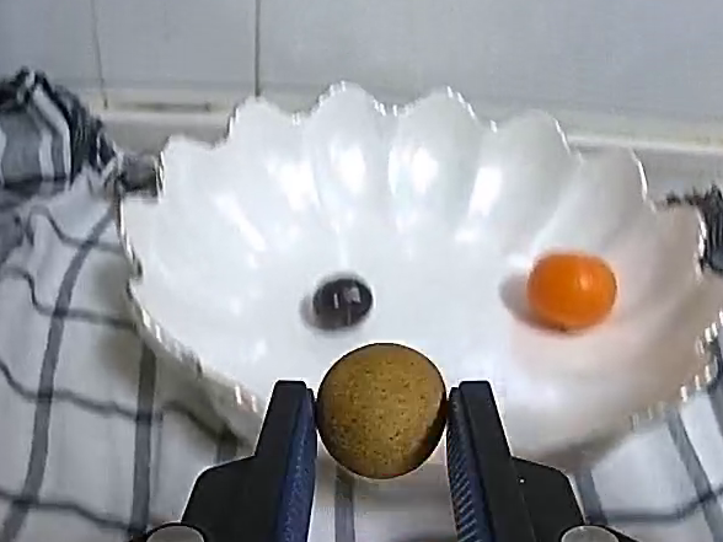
If the dark grape at (343, 298) stays put and the small orange fruit at (571, 291) is nudged so they touch, which way is the small orange fruit at (571, 291) nudged, right or left, as the camera sees it? left
Claim one: the brown longan sits left of the small orange fruit at (571, 291). Claim two: the brown longan sits right of the small orange fruit at (571, 291). Which claim is false, the second claim or the first claim? the second claim
Would the dark grape at (343, 298) need a longer hook than the brown longan to pull it in to the camera? yes
